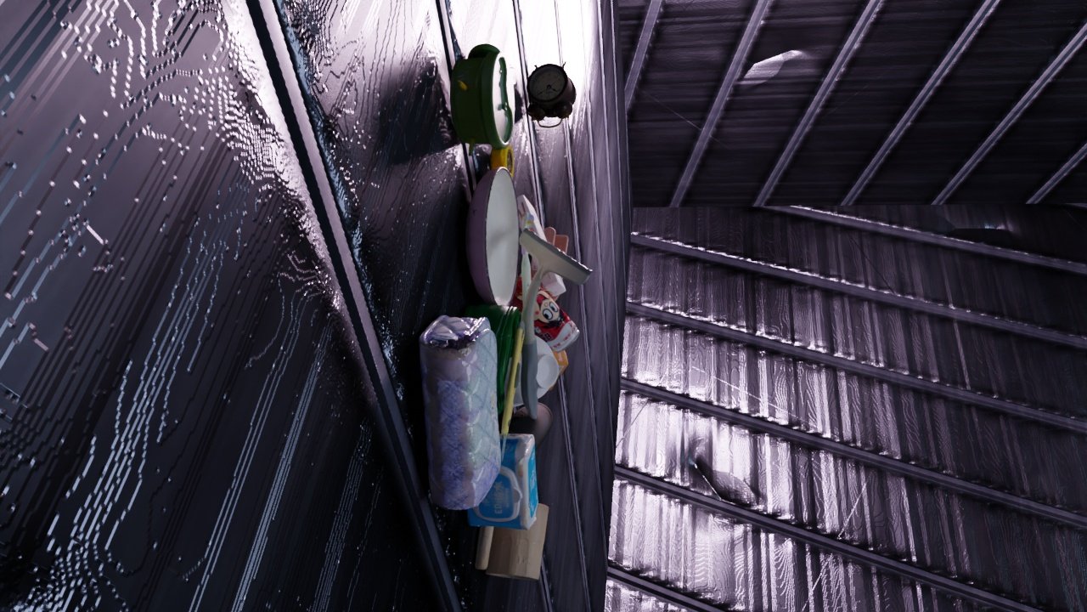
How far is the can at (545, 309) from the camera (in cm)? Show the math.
Opposite edges: (518, 278), (574, 342)
Physical size across the line of sight ≈ 12.8 cm
Size in pixels = √((574 − 518)² + (342 − 278)²) = 85 px
Focal length ≈ 780 px
Distance = focal length × physical size ÷ size in pixels = 780 × 12.8 ÷ 85 = 117.5 cm
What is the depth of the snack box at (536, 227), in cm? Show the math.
Opposite edges: (524, 195), (558, 297)
Physical size across the line of sight ≈ 17.3 cm
Size in pixels = √((558 − 524)² + (297 − 195)²) = 108 px
Distance = focal length × physical size ÷ size in pixels = 780 × 17.3 ÷ 108 = 124.9 cm
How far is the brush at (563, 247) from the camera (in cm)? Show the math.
Opposite edges: (555, 230), (552, 297)
Physical size across the line of sight ≈ 12.2 cm
Size in pixels = √((555 − 552)² + (297 − 230)²) = 67 px
Distance = focal length × physical size ÷ size in pixels = 780 × 12.2 ÷ 67 = 142.0 cm
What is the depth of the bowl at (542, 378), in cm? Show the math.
Opposite edges: (544, 340), (515, 407)
Physical size across the line of sight ≈ 10.6 cm
Size in pixels = √((544 − 515)² + (407 − 340)²) = 73 px
Distance = focal length × physical size ÷ size in pixels = 780 × 10.6 ÷ 73 = 113.3 cm
